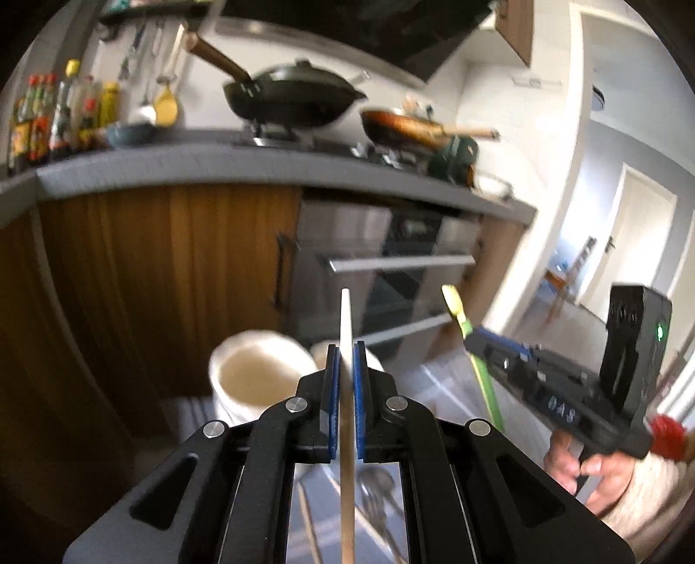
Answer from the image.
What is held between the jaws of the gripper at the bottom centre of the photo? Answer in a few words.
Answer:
a thin, light wooden stick
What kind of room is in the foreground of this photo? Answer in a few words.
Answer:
a kitchen
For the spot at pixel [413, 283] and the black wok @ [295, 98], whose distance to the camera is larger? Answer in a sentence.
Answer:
The farther one is the spot at pixel [413, 283].
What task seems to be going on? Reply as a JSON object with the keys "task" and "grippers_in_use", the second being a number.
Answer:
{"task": "picking up utensils, likely to put them in the white containers", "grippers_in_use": 2}
